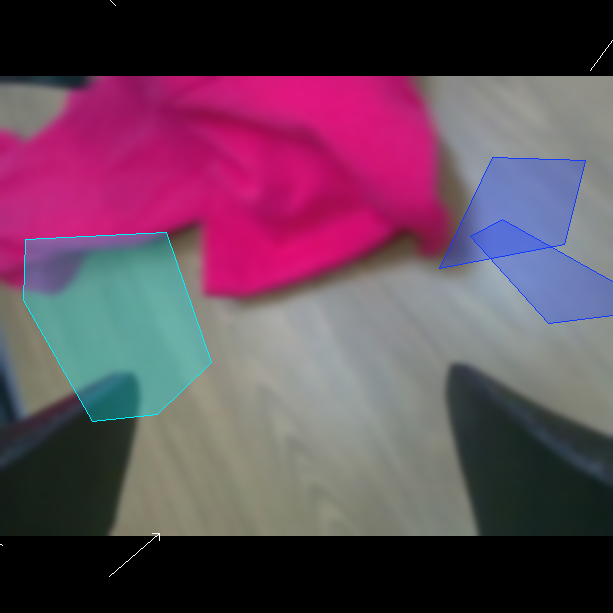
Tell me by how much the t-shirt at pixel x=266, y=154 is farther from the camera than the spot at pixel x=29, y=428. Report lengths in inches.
7.1 in.
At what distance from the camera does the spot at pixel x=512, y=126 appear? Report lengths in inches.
11.0 in.
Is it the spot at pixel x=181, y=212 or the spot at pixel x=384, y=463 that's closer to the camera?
The spot at pixel x=384, y=463.
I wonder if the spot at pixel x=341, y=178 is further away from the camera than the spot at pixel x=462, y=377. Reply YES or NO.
YES.
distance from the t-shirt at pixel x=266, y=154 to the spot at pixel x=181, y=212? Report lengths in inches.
3.4 in.
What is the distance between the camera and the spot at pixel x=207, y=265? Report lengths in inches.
12.6 in.
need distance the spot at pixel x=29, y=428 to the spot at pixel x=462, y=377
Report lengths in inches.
3.9 in.
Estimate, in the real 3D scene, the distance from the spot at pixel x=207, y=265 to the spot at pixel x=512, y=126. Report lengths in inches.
7.2 in.
